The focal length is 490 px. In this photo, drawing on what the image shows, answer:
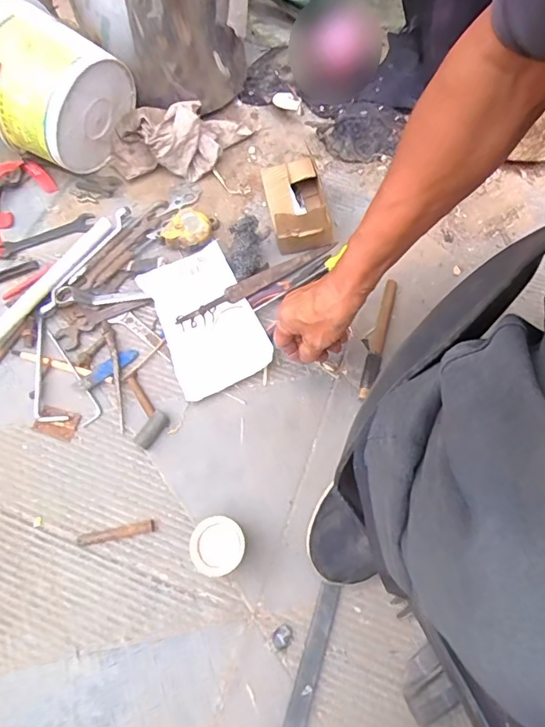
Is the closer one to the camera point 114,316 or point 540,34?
point 540,34

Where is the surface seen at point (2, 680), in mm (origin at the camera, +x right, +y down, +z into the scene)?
(-260, 303, 512)

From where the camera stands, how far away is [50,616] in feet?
1.755

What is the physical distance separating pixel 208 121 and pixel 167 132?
94 mm

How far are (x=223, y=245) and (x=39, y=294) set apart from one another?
25.5 cm

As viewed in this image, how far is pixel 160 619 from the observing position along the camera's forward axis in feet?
1.760

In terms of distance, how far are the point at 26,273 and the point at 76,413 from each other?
0.223 m

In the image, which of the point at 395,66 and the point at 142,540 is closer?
the point at 142,540

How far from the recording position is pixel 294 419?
619mm

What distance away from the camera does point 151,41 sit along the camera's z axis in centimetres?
77.9

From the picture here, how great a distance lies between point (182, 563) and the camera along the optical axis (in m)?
0.556

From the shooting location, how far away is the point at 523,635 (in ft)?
0.415

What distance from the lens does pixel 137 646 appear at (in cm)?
52.8

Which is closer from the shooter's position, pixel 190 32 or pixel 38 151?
pixel 38 151

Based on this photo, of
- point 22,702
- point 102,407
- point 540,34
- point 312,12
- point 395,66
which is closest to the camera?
point 540,34

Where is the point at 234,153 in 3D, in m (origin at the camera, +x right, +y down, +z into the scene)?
(-0.062, -0.344, 0.766)

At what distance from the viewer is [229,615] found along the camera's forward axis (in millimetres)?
538

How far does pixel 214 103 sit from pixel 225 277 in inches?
14.15

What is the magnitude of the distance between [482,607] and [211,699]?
18.61 inches

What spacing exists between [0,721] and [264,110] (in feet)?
2.867

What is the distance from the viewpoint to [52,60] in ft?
1.912

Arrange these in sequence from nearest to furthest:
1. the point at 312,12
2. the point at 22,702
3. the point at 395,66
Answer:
the point at 22,702, the point at 312,12, the point at 395,66

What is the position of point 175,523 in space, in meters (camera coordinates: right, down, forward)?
(-0.107, 0.176, 0.569)
